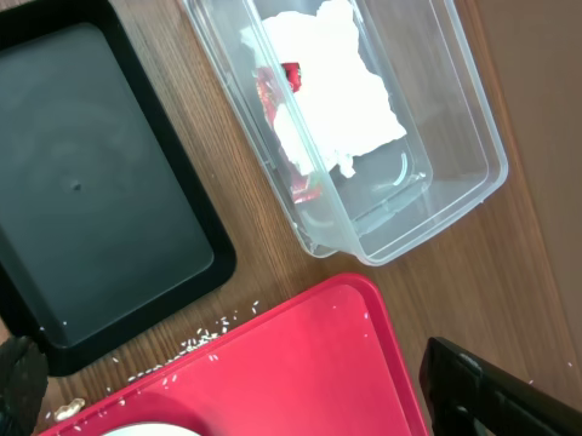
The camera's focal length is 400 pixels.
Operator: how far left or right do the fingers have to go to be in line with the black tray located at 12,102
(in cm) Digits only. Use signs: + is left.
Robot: +18.5
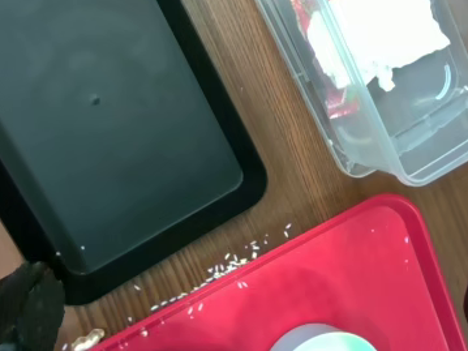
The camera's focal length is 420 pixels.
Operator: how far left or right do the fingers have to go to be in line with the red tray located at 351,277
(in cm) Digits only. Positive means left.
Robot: -8.7
